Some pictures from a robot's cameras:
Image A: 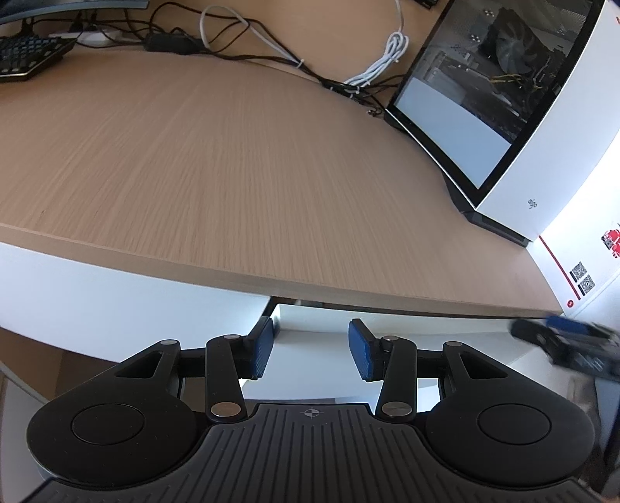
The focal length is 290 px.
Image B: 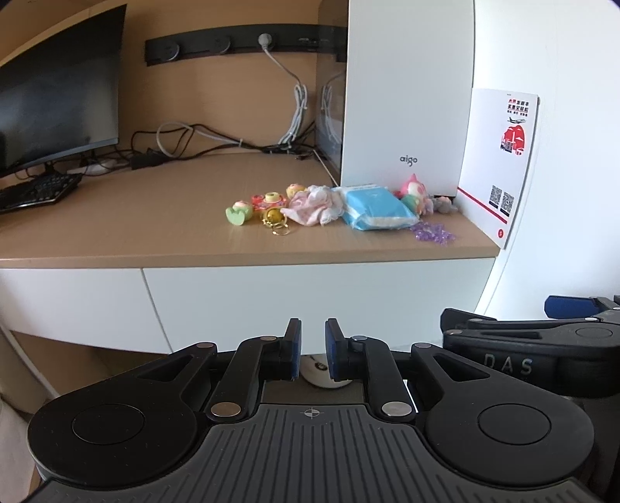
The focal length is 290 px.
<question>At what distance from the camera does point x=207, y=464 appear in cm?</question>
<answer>4.2 centimeters</answer>
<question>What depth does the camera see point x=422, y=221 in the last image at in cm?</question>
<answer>43.8 centimeters</answer>
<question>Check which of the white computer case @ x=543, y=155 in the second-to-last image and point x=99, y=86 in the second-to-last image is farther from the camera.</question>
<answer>the white computer case @ x=543, y=155 in the second-to-last image</answer>
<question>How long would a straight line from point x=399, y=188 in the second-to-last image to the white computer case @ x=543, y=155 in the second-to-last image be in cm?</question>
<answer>22.1 centimeters</answer>
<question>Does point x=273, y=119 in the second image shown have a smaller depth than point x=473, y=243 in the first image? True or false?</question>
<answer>false</answer>
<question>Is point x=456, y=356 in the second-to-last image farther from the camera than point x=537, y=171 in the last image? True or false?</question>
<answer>false</answer>
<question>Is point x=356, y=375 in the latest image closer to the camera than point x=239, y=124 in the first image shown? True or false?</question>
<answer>true</answer>
